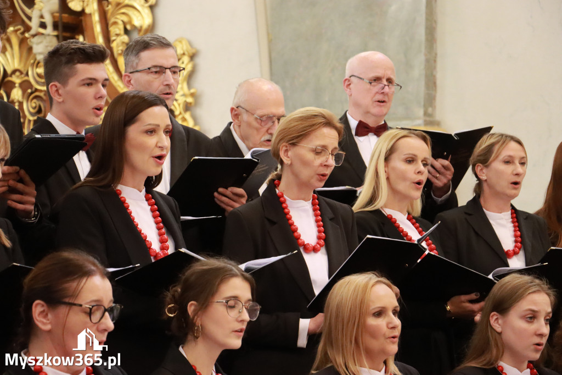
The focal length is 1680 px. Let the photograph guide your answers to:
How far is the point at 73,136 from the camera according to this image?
19.1 ft

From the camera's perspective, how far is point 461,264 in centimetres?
771

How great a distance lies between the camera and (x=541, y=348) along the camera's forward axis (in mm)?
6645

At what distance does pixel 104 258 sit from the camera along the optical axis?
5.73 meters

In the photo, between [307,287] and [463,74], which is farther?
[463,74]

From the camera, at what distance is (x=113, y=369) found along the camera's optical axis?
5312mm

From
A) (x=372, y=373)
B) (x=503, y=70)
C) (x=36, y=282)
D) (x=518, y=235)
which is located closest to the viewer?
(x=36, y=282)

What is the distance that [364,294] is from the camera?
19.4ft

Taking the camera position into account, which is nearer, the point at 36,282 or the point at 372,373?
the point at 36,282

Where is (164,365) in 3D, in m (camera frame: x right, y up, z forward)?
(-0.37, -0.57, 5.39)

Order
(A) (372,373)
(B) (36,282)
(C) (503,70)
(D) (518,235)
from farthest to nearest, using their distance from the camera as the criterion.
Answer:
1. (C) (503,70)
2. (D) (518,235)
3. (A) (372,373)
4. (B) (36,282)

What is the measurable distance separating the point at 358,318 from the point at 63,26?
784cm

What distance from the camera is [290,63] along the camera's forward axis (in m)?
12.1

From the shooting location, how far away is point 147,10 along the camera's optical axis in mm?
12914

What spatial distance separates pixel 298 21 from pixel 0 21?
5098 mm

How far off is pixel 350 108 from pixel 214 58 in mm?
3080

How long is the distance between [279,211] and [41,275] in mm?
1823

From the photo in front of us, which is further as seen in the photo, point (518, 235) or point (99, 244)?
point (518, 235)

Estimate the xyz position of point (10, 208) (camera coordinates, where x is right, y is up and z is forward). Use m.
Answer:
(-0.99, -0.08, 6.16)

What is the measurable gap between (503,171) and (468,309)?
1.39m

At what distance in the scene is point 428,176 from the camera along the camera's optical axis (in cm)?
848

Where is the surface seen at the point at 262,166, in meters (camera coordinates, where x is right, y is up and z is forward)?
(-0.08, 0.09, 7.46)

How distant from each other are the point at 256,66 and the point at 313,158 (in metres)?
5.84
